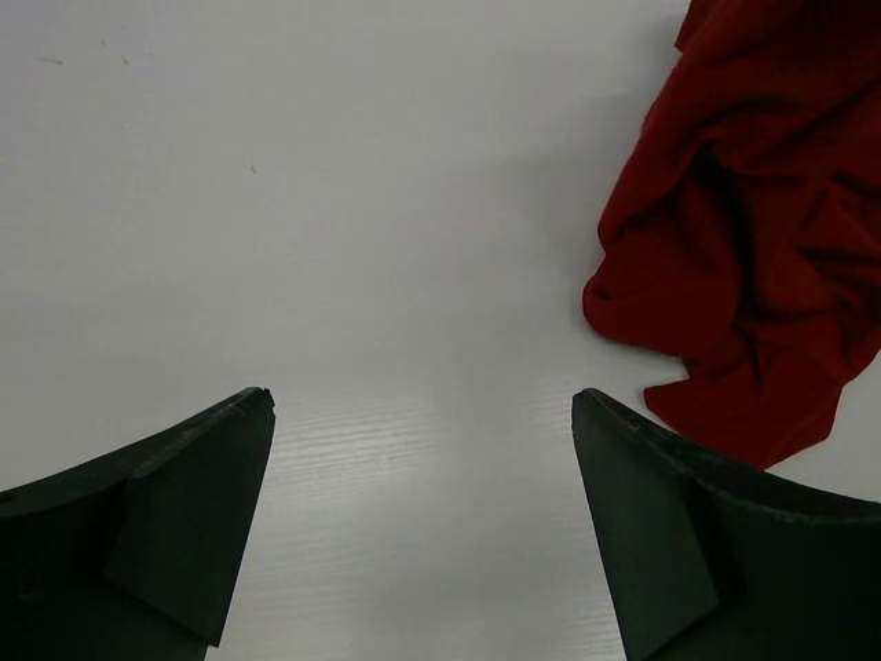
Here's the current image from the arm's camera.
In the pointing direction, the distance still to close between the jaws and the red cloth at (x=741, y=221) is 16.3 cm.
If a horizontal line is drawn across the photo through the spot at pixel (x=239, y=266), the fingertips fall below it.
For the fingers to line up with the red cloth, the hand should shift 17.7 cm to the right.
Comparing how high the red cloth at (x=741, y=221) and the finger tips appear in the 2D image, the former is higher.
